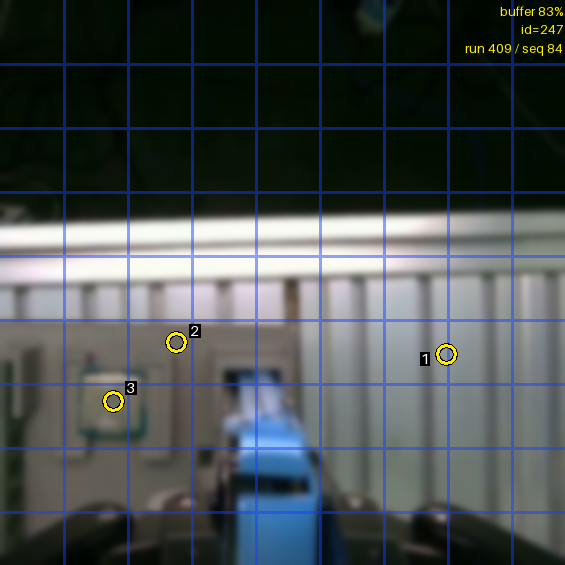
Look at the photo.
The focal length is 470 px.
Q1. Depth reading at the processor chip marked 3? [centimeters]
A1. 25.6 cm from the camera.

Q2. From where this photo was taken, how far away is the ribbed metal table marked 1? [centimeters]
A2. It's 28.3 cm away.

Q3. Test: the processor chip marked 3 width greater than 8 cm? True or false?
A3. false

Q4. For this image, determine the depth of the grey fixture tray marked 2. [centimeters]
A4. About 26.8 cm from the camera.

